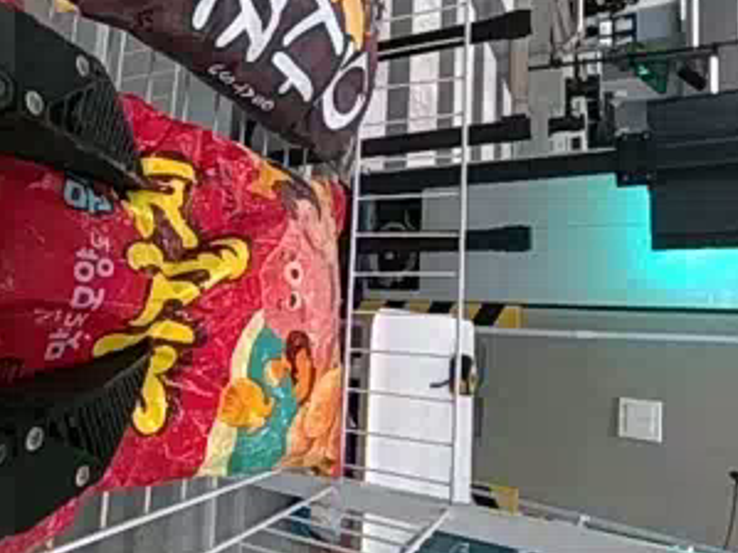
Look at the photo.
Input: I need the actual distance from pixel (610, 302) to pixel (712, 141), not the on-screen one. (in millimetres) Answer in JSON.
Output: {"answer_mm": 861}
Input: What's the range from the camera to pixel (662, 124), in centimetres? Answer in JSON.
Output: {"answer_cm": 116.5}
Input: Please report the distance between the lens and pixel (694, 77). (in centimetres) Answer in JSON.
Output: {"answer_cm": 603.3}
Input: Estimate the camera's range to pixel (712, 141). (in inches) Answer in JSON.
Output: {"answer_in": 42.8}
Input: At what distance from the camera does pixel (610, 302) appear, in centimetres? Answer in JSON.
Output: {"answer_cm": 186.1}
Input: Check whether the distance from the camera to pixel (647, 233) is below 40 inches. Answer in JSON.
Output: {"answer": false}
